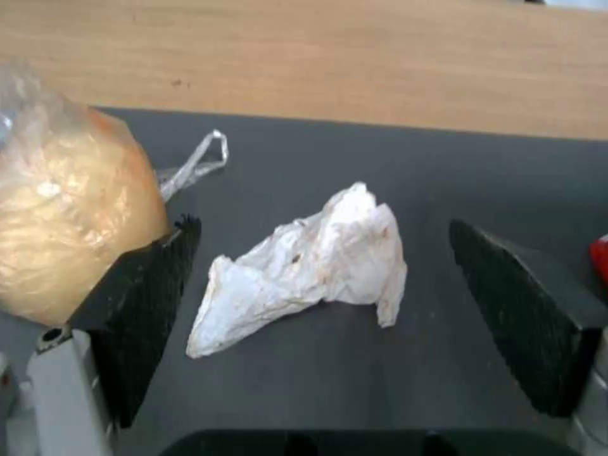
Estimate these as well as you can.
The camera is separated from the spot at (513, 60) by 339 millimeters.
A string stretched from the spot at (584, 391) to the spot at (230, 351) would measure 124 millimeters.
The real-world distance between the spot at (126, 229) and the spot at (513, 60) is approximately 395 millimeters.
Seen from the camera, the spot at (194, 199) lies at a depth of 187 millimeters.
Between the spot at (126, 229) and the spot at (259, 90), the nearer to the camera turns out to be the spot at (126, 229).
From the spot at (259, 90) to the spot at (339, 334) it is 169 millimeters.
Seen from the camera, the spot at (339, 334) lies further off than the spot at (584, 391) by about 81 millimeters.
